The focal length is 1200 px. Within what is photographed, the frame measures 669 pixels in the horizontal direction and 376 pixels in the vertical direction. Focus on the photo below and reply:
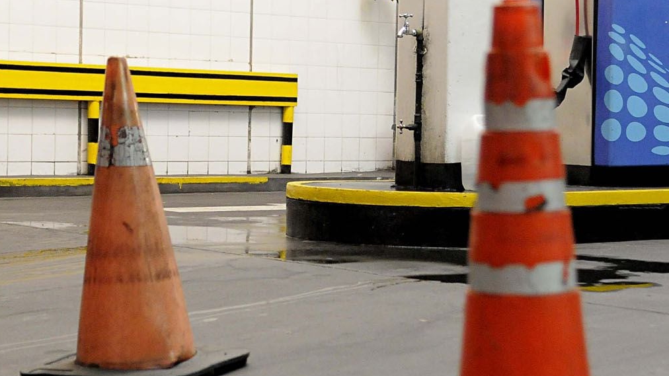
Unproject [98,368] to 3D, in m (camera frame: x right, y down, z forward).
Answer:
(-0.61, 0.47, 3.14)

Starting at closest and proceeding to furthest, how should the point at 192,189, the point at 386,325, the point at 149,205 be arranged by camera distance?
1. the point at 149,205
2. the point at 386,325
3. the point at 192,189

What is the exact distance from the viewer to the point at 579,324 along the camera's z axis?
1.79 metres

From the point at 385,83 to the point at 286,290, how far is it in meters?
7.93

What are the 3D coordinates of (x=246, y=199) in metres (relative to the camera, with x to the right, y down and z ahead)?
(-0.70, 0.09, 9.58)

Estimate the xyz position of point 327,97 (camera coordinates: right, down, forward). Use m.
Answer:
(-0.07, -0.91, 11.98)

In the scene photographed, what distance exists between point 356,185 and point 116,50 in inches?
191

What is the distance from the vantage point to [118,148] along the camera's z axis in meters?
3.20

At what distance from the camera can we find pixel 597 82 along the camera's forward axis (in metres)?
6.64

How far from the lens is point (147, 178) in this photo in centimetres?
321

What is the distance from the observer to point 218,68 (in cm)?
1129

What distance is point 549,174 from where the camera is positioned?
178cm

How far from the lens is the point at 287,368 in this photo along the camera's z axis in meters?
3.27

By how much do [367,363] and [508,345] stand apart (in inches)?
61.6

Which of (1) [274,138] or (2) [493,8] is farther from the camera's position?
(1) [274,138]

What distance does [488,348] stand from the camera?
1.78 m

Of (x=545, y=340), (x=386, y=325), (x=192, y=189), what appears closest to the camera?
(x=545, y=340)

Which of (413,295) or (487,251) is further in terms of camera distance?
(413,295)

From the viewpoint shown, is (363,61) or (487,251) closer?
(487,251)

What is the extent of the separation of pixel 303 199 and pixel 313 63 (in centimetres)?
571

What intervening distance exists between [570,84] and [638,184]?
0.70 metres

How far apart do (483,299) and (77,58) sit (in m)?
9.11

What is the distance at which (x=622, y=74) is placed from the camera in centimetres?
666
